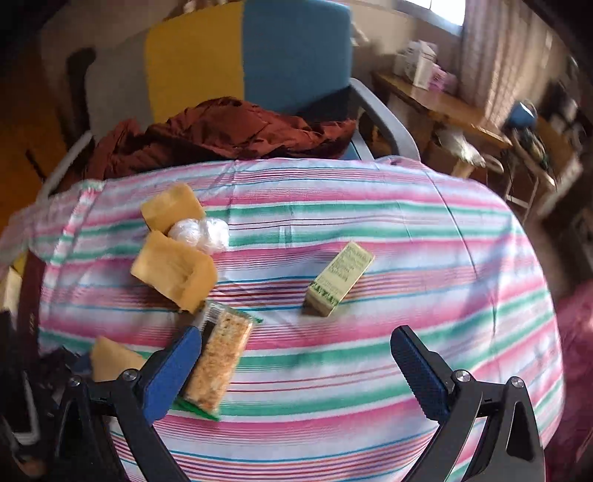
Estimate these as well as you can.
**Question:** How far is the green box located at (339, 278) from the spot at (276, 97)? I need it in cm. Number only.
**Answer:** 75.0

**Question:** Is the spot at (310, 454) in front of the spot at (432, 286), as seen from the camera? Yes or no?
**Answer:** Yes.

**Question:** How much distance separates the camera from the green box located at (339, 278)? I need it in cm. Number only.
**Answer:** 20.6

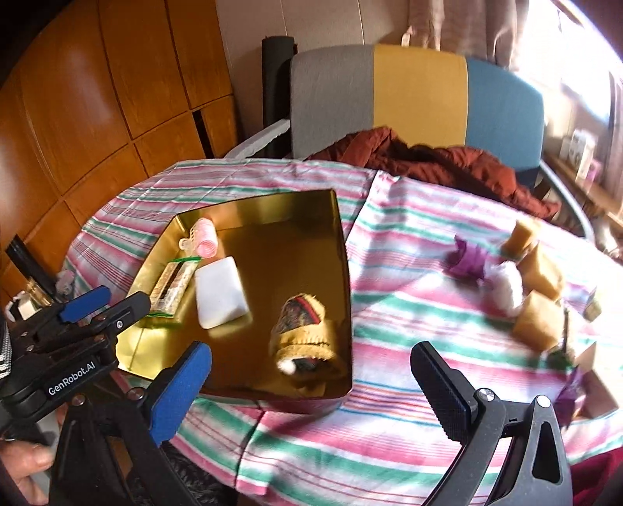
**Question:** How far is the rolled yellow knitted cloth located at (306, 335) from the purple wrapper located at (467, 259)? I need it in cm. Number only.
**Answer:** 22.4

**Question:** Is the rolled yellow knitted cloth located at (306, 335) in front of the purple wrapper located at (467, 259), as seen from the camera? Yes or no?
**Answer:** Yes.

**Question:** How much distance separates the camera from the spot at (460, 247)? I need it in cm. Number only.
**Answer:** 27.6

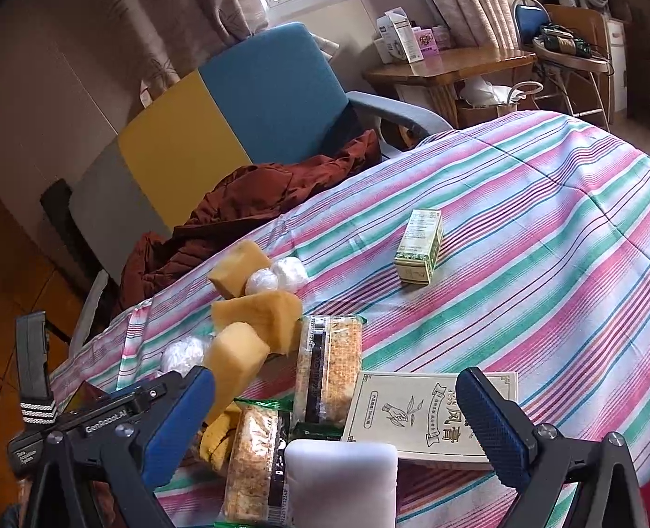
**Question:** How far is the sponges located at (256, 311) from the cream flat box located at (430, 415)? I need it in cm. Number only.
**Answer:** 17.3

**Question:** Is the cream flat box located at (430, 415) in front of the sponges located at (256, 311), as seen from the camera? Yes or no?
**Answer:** Yes.

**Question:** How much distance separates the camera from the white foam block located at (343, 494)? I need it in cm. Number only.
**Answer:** 11.1

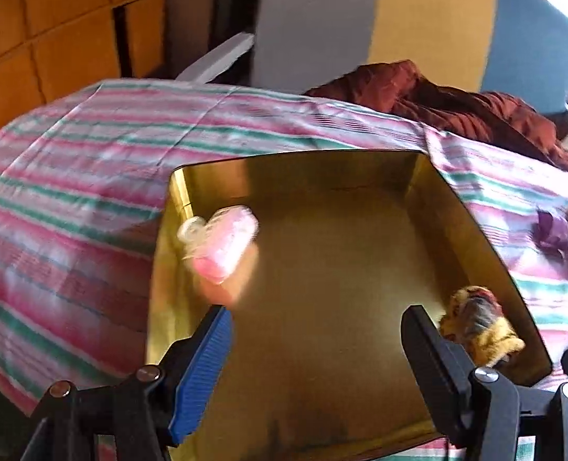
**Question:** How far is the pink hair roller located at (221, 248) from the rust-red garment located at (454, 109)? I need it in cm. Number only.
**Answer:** 57.0

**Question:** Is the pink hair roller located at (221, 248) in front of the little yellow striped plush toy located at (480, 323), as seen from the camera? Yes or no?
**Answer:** No.

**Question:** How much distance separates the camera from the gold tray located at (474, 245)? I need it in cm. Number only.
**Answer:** 26.3

